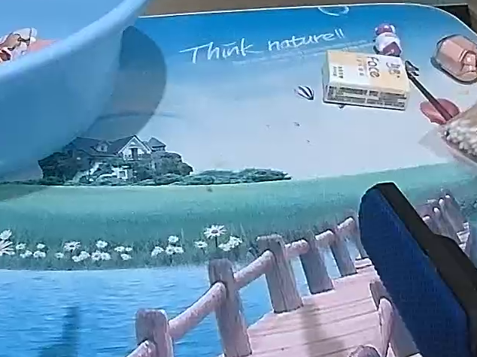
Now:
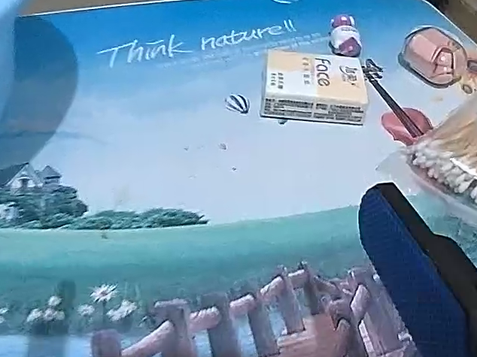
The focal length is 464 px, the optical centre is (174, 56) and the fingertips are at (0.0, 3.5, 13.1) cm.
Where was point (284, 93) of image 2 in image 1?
[344, 82]
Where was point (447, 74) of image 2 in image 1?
[472, 72]
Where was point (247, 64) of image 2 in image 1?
[309, 62]
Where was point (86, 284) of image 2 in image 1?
[199, 225]
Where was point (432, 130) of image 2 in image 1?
[461, 113]
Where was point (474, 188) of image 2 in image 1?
out of view
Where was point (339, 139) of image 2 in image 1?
[387, 120]
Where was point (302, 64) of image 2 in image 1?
[356, 60]
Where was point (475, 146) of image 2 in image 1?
out of view
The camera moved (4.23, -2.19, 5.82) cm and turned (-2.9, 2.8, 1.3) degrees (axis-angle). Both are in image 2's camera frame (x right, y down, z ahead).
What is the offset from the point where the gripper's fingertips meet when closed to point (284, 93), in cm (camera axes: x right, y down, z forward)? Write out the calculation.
Match in image 1: (344, 82)
Lens distortion: small
With the camera's turn undone = (344, 82) rotated by (2.9, -2.8, -1.3) degrees = (319, 55)
Parallax in y = 55 - 93 = -38 px
Pixels from centre = 55 - 56 = -1 px
Depth = (focal length * move down - pixels from centre * move ahead) / parallax = (464 * (-2.19) - (-1) * 5.82) / (-38) = (-1016.16 - (-5.82)) / (-38) = -1010.34 / (-38) = 26.6 cm
Right of the camera = (x - centre x) * depth / focal length = (284 - 174) * 26.6 / 464 = 6.3 cm
Down from the camera = (y - centre y) * depth / focal length = (93 - 56) * 26.6 / 464 = 2.1 cm
Offset = (right, down, depth) - fingertips = (6.3, 2.1, 26.6) - (0.0, 3.5, 13.1) = (6.3, -1.4, 13.5) cm
Between the fingers? no
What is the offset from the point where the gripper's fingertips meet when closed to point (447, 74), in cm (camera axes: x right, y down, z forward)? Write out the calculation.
Match in image 1: (472, 72)
Lens distortion: large, but it has little effect on this depth
With the camera's turn undone = (472, 72) rotated by (2.9, -2.8, -1.3) degrees = (441, 42)
Parallax in y = 42 - 74 = -32 px
Pixels from centre = 42 - 56 = -14 px
Depth = (focal length * move down - pixels from centre * move ahead) / parallax = (464 * (-2.19) - (-14) * 5.82) / (-32) = (-1016.16 - (-81.48)) / (-32) = -934.68 / (-32) = 29.2 cm
Right of the camera ~ 19.6 cm
Down from the camera ~ 1.3 cm
Offset = (right, down, depth) - fingertips = (19.6, 1.3, 29.2) - (0.0, 3.5, 13.1) = (19.6, -2.2, 16.1) cm
Between the fingers? no
